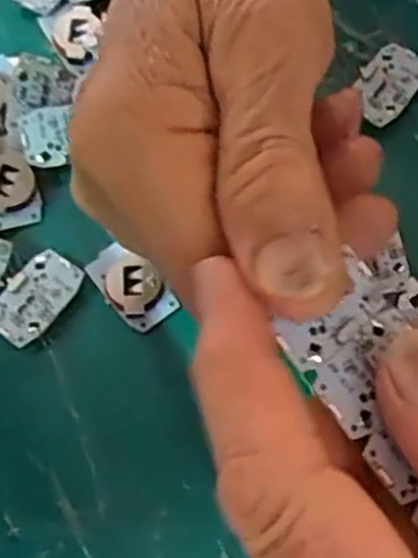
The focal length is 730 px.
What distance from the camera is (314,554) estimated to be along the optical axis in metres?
0.11

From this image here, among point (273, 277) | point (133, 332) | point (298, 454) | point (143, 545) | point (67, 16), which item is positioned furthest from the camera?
point (67, 16)

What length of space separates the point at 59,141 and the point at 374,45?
4.38 inches

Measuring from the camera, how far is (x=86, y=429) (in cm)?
22.1

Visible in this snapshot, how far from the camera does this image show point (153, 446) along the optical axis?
0.22 metres

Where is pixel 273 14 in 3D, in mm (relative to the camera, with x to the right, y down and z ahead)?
(13, -53, 153)

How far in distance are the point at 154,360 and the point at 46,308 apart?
0.120 ft

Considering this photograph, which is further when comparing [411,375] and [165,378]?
[165,378]

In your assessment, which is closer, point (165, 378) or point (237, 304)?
point (237, 304)

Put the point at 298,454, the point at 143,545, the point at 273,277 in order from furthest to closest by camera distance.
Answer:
the point at 143,545 → the point at 273,277 → the point at 298,454

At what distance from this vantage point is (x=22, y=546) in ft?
0.69

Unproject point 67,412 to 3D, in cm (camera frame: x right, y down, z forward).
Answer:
(-4.2, 4.0, 22.2)

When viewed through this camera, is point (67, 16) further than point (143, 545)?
Yes

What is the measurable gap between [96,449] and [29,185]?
3.42 inches

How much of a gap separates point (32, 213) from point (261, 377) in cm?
13.6

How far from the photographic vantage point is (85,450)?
21.9cm

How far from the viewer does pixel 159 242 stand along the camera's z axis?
0.508 ft

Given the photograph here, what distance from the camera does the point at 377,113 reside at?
0.24m

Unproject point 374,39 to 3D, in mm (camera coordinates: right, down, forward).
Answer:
(57, -82, 256)

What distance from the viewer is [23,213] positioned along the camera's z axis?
0.24 metres

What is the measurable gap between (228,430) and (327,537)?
2.5 centimetres

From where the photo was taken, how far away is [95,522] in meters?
0.21

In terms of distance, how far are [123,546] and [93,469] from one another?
2.4cm
